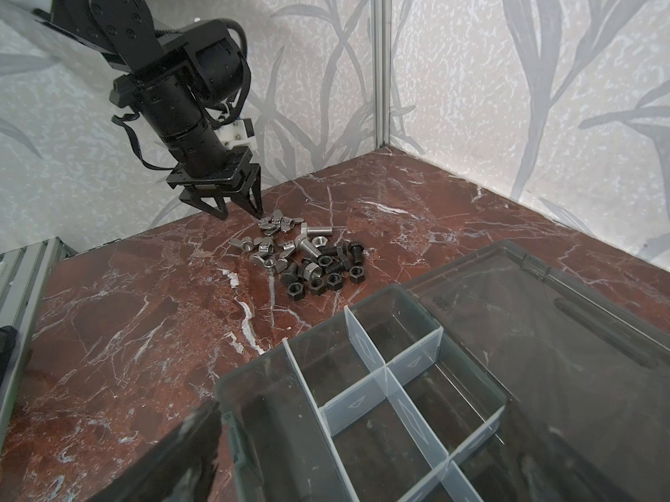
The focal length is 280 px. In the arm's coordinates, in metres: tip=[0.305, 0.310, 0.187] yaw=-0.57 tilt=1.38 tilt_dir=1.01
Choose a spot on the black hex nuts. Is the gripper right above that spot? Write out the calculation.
Black hex nuts: at (332, 281)
Going straight down, the gripper lands: below the picture
Offset right in the picture ≈ -0.040 m
Offset up in the picture ≈ 0.238 m
Picture right, in the arm's axes = (cos(yaw), sin(yaw)) = (cos(-0.57), sin(-0.57)) = (0.842, -0.540)
Picture up, in the arm's axes = (-sin(yaw), cos(yaw)) = (0.540, 0.842)
Move = offset right × picture right + offset up × picture up = -0.040 × (0.842, -0.540) + 0.238 × (0.540, 0.842) = (0.095, 0.222) m
New position = tip + move = (0.305, 0.310) + (0.095, 0.222) = (0.400, 0.532) m
Distance to move = √(0.095² + 0.222²) = 0.241 m
Lined up (within 0.02 m)? 0.241 ≥ 0.02, so no
